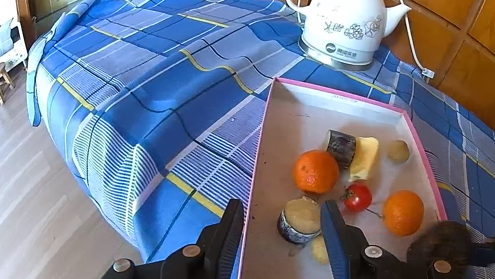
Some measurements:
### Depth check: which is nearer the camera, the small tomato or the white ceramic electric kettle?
The small tomato is closer to the camera.

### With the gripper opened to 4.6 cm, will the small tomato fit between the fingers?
yes

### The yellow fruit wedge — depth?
Its depth is about 21.3 cm.

